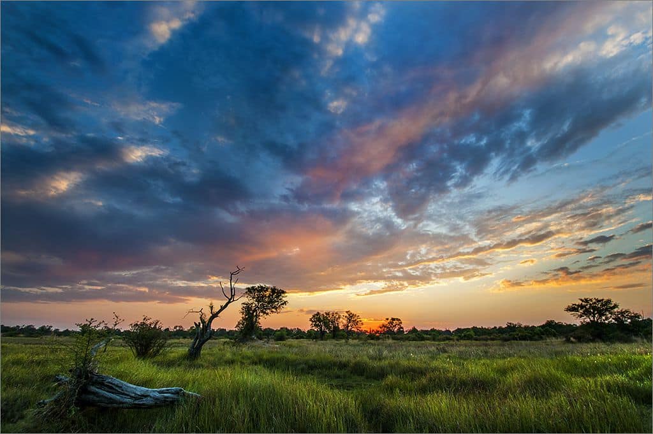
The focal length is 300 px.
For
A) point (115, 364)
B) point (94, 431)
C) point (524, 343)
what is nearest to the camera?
point (94, 431)

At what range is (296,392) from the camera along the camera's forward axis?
7.04 meters

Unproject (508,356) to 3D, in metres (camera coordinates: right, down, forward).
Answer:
(11.16, 8.56, 18.53)

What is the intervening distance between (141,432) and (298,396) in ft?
10.1

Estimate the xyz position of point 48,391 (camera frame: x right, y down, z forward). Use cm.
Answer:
(-694, 436, 755)

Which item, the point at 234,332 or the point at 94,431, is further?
the point at 234,332

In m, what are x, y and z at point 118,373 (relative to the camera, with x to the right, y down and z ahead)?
(-6.04, 4.56, 8.79)

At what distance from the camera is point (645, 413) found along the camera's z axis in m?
5.79

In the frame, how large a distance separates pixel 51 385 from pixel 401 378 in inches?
408

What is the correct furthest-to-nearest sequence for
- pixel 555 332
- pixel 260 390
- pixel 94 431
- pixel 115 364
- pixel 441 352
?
pixel 555 332 → pixel 441 352 → pixel 115 364 → pixel 260 390 → pixel 94 431

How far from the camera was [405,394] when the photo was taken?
8.49 meters

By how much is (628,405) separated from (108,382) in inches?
410

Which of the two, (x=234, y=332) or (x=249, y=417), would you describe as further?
(x=234, y=332)

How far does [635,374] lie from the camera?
8.64 metres

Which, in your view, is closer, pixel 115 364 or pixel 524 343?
pixel 115 364

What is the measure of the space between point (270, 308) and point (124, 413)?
51.0 metres

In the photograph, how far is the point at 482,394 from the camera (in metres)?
7.79

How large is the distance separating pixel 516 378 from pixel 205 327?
633 inches

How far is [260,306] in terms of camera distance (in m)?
54.3

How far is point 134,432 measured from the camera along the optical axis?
5.84 metres

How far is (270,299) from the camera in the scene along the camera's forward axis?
184 feet

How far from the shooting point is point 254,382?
7844mm

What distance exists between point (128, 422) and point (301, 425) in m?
3.51
